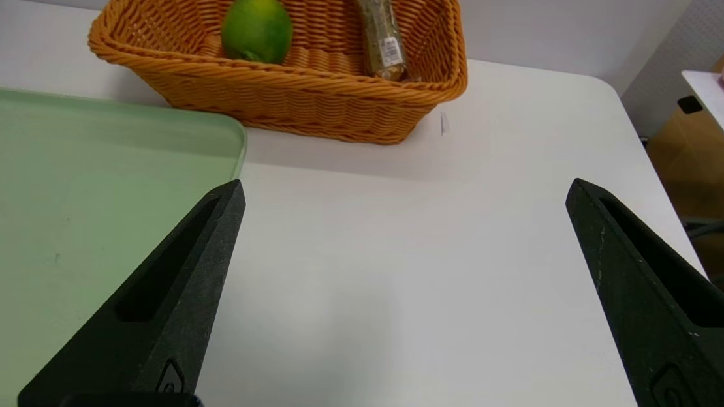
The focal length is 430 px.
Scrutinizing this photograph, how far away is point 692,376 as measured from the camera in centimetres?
7.3

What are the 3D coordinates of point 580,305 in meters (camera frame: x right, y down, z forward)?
(0.167, 0.079, 0.321)

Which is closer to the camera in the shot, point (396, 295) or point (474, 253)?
point (396, 295)

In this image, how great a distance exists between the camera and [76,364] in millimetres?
68

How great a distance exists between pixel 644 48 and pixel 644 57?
1.9 centimetres

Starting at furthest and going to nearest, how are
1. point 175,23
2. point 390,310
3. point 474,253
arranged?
point 175,23
point 474,253
point 390,310

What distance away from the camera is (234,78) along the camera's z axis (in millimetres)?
318

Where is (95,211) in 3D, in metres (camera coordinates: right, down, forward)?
(-0.204, 0.006, 0.326)

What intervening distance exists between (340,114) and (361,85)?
0.165 feet

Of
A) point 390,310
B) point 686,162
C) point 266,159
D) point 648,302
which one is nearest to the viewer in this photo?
point 648,302

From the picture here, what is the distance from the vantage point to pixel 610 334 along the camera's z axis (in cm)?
30.8

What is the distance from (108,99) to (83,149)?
72 mm

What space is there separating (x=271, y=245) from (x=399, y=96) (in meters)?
0.15

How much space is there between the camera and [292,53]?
0.47m

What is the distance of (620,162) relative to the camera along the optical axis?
43.7cm

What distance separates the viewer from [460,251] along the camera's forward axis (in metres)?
0.34

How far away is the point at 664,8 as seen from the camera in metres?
0.47

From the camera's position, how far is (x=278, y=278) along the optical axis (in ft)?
1.01

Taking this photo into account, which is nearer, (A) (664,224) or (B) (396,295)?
(B) (396,295)

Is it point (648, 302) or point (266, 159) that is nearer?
point (648, 302)

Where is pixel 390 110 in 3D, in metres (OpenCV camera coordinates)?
(0.024, -0.076, 0.352)

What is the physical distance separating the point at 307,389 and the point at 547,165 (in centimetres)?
31.1

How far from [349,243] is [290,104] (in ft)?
0.42
